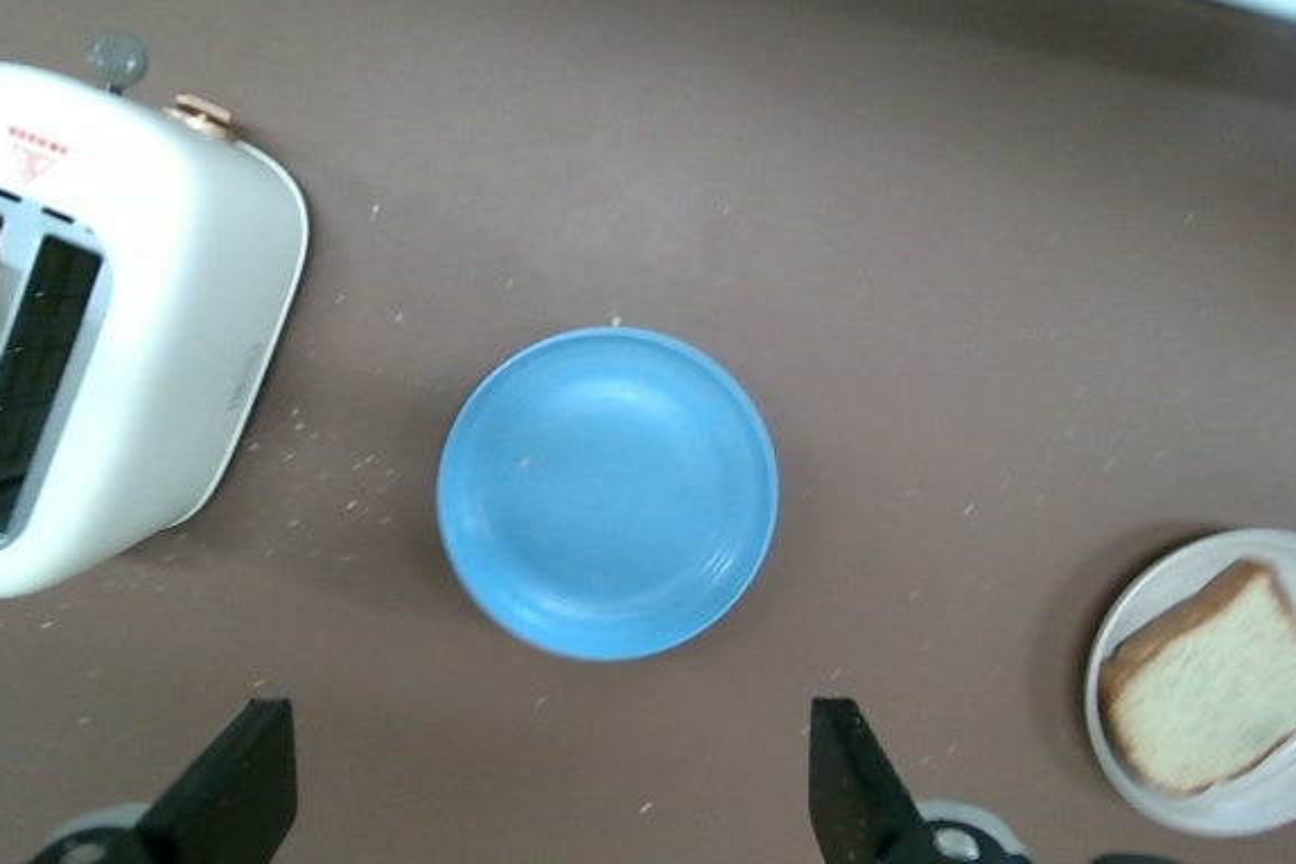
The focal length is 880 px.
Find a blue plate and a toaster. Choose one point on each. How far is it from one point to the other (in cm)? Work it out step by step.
Blue plate: pixel (610, 472), depth ≈ 52.9 cm
Toaster: pixel (147, 253), depth ≈ 35.3 cm
Gap across the image ≈ 21.6 cm
Depth gap = 52.9 - 35.3 = 17.6 cm
Distance = √(gap across the image² + depth gap²) = √(21.6² + 17.6²) = 27.9 cm
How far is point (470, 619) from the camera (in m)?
0.54
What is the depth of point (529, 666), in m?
0.55
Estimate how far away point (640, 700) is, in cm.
55.4
